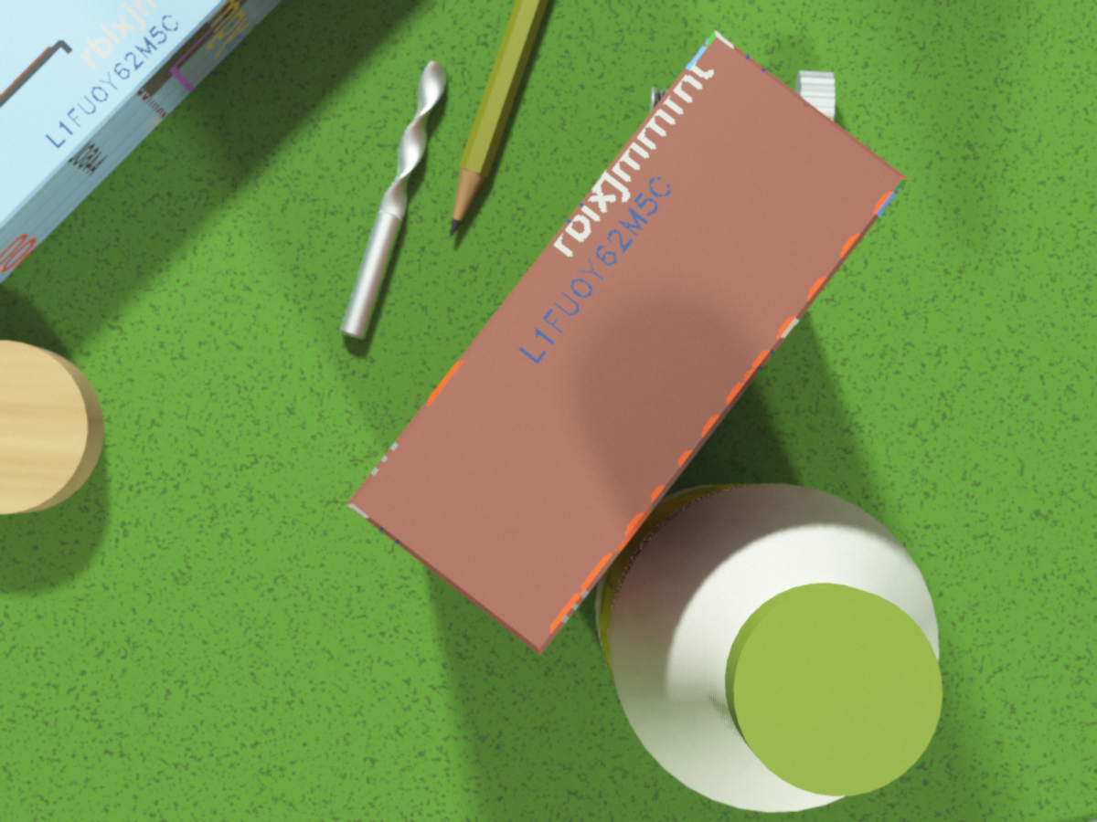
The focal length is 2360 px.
If I'm looking through this camera, how far away is the spot at pixel 648,521?
A) 499mm
B) 789mm
C) 1246mm
A)
distance camera the box near 627,342
A) 257mm
B) 389mm
C) 590mm
D) 170mm
B)
What is the distance between the camera and the bottle near 772,645?
A) 339mm
B) 735mm
C) 1594mm
A)
what is distance of the spot at pixel 672,429 to the camera
A) 225mm
B) 389mm
B)
How far off is the spot at pixel 841,633 from whoever took this picture?
A) 339mm
B) 715mm
A)
What's the camera depth reading for the spot at pixel 690,473?
A) 571mm
B) 2111mm
C) 1097mm
A)
